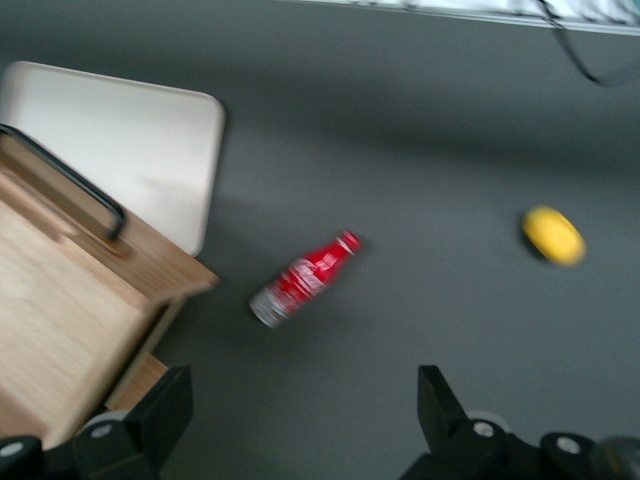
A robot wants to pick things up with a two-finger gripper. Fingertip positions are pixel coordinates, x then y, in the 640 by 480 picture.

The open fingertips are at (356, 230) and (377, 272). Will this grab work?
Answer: No

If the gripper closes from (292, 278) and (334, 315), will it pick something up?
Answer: No

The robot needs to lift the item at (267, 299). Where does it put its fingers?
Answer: [[289, 260], [321, 296]]

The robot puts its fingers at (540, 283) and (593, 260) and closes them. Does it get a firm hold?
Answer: No

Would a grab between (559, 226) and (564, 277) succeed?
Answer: No

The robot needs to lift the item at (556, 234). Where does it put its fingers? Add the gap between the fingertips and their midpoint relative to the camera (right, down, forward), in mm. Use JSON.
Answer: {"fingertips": [[528, 250], [571, 220]], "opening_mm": 72, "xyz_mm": [326, -8, 554]}

